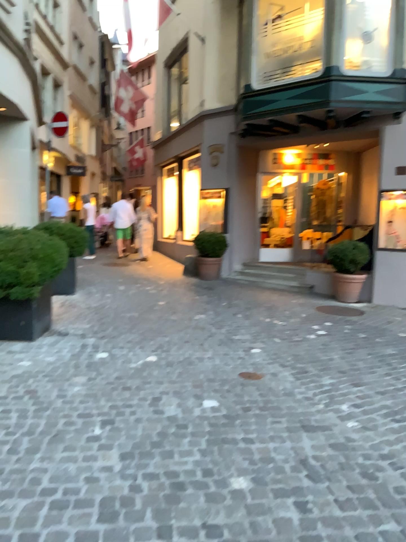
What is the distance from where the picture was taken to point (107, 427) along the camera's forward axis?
109 inches

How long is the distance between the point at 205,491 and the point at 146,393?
1224 mm

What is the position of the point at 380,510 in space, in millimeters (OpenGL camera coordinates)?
(824, -1130, -2086)

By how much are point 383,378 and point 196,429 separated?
1.92 metres

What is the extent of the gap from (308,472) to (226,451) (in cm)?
46

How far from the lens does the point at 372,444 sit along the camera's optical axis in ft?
8.83

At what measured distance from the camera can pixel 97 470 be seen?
2311 millimetres

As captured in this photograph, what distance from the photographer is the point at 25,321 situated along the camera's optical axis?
457cm

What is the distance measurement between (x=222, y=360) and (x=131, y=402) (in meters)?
1.25

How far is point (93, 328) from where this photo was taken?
497cm

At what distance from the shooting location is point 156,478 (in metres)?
2.26

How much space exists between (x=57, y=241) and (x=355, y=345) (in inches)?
133

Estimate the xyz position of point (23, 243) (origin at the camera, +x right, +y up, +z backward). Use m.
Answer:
(-1.78, 0.21, -4.50)

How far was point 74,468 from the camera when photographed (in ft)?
7.62

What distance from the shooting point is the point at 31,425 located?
275 centimetres

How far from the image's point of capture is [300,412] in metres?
3.12

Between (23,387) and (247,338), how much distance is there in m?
2.46

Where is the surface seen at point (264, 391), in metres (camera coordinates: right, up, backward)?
(0.48, -0.97, -3.48)
